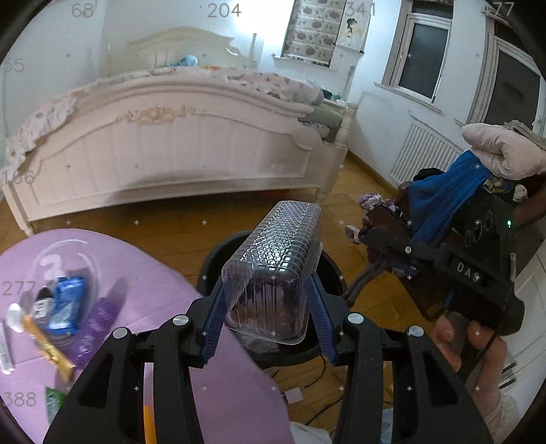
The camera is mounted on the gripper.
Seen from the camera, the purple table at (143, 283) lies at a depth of 19.2 cm.
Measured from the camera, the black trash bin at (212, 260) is 36.2 cm away.
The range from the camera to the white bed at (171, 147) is 76.2 cm.
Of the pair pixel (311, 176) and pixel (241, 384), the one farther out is pixel (311, 176).
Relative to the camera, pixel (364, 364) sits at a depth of 4.9 cm.
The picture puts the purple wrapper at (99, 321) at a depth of 13.4 cm.
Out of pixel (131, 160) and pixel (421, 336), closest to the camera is pixel (421, 336).
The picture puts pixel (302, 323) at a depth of 11.8 cm.
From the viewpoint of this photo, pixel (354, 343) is 6.4 cm away.
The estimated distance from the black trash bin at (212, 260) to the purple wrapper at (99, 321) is 23.7 cm.
